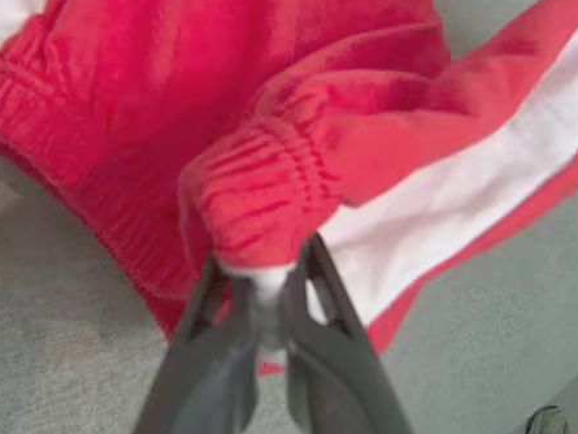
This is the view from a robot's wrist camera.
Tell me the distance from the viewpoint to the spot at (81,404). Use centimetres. About 20.0 cm
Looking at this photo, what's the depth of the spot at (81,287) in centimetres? About 19.9 cm
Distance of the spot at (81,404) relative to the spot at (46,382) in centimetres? About 1.5 cm
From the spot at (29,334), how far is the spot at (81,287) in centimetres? About 2.1 cm
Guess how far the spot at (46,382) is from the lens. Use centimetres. About 19.1 cm
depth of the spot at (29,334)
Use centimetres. About 18.6 cm
